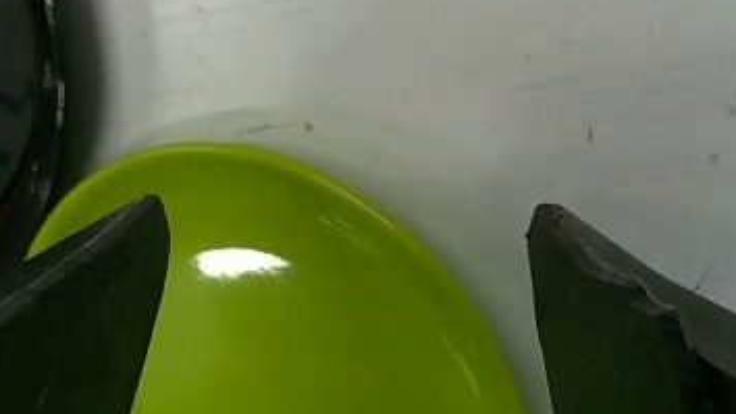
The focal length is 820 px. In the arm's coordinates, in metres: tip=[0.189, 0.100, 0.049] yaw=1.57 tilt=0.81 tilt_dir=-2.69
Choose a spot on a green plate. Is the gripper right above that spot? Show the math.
Green plate: at (319, 412)
Where the gripper would land: (428, 179)
Gap right in the picture: about -0.026 m
Gap up in the picture: about -0.061 m
Picture right, in the arm's axes = (cos(yaw), sin(yaw)) = (cos(1.57), sin(1.57)) = (0.001, 1.000)
Picture up, in the arm's axes = (-sin(yaw), cos(yaw)) = (-1.000, 0.001)
Move = gap right * picture right + gap up * picture up = -0.026 * (0.001, 1.000) + (-0.061) * (-1.000, 0.001) = (0.061, -0.026) m
Goal = tip + move = (0.189, 0.100) + (0.061, -0.026) = (0.250, 0.074) m
Distance to move = sqrt(0.061^2 + (-0.026)^2) = 0.066 m
Lined up (within 0.02 m)? 0.066 >= 0.02, so no
